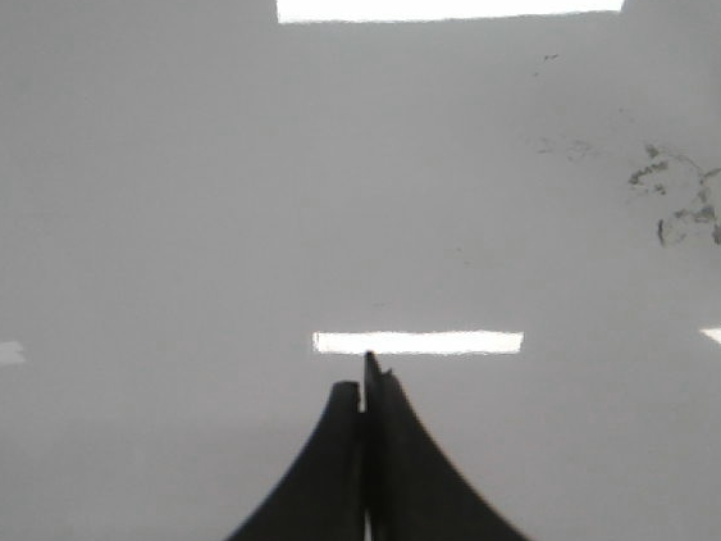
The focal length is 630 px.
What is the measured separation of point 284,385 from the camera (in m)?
0.34

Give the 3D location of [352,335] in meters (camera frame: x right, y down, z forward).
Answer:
(-0.004, 0.035, 0.340)

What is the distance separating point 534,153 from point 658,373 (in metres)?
0.13

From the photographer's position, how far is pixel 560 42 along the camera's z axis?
366mm

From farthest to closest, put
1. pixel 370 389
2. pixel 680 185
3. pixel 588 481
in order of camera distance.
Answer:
pixel 680 185 > pixel 588 481 > pixel 370 389

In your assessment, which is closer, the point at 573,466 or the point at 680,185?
the point at 573,466

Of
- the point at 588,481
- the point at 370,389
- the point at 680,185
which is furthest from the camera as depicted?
the point at 680,185

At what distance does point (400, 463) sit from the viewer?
8.4cm

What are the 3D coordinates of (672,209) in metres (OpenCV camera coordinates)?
(0.171, -0.033, 0.347)

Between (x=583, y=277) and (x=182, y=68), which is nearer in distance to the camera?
(x=583, y=277)

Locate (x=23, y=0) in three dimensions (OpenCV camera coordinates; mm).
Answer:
(-203, -163, 379)

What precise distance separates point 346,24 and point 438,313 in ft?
0.59

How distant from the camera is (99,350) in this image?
34.2 centimetres

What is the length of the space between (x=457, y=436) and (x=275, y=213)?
0.507ft

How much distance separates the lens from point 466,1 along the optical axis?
373mm

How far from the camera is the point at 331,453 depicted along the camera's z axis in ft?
0.28

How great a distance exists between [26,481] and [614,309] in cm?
32.0

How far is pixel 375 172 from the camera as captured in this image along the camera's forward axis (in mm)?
355

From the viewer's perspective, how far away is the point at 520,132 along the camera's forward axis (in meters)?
0.36

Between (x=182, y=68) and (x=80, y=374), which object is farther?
(x=182, y=68)

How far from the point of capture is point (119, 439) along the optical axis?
0.33m

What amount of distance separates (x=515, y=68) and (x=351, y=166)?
4.38 inches

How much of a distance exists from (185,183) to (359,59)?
12.4 centimetres
